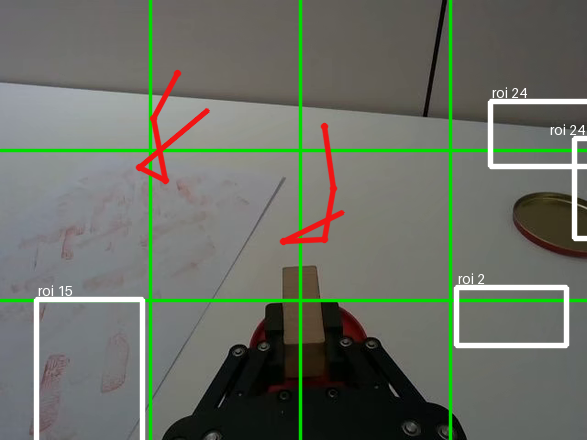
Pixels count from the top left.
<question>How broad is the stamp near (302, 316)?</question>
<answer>0.7 inches</answer>
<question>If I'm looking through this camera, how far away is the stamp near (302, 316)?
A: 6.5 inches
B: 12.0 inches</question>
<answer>A</answer>
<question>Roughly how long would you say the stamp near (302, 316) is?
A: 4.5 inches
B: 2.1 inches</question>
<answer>B</answer>
